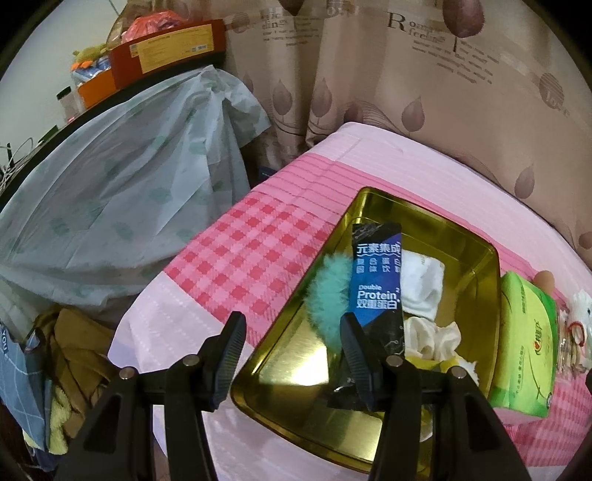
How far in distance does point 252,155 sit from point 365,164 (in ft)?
1.844

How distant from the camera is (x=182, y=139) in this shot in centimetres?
51.8

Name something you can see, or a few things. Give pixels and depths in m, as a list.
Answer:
- blue sachet (377,281): 0.165 m

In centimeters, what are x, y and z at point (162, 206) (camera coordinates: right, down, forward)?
(-36.7, -13.6, 55.5)

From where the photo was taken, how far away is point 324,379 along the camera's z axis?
0.516 feet

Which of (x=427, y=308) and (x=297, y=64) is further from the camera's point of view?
(x=297, y=64)

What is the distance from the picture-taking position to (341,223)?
0.198 meters

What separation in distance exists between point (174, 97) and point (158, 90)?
0.185ft

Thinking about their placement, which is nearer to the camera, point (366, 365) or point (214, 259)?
point (366, 365)

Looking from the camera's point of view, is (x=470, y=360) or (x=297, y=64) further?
(x=297, y=64)

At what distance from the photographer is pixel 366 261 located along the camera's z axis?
0.594 ft

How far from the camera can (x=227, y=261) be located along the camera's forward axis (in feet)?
0.754

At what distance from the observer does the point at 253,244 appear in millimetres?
242

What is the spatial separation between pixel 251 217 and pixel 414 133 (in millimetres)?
406

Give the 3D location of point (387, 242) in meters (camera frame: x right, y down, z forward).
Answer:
(0.085, -0.010, 0.189)

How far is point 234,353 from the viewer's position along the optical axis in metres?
0.094

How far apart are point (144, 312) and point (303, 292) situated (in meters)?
0.168

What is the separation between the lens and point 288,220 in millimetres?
261
